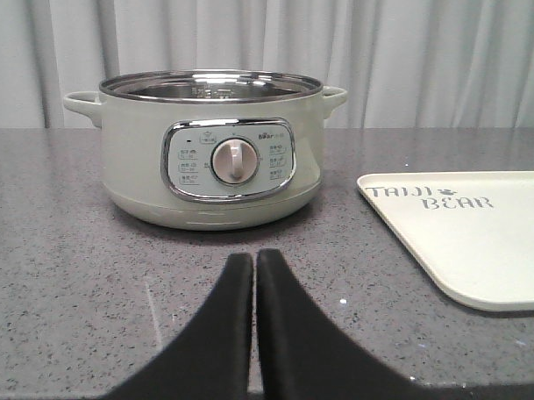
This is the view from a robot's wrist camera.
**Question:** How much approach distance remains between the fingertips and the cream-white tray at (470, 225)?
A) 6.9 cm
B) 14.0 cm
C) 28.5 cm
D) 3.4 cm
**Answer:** C

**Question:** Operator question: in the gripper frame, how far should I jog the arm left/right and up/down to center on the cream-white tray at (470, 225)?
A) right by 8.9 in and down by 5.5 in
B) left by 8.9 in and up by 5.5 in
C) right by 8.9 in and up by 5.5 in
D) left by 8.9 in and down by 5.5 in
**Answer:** A

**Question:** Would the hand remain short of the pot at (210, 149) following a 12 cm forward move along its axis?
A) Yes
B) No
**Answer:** A

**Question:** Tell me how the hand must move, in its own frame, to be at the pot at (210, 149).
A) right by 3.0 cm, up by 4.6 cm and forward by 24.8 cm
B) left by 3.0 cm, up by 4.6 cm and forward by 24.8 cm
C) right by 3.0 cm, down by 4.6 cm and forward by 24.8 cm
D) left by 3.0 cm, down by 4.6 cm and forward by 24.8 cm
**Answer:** D

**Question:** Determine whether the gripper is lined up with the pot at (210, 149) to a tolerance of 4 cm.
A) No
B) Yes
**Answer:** A

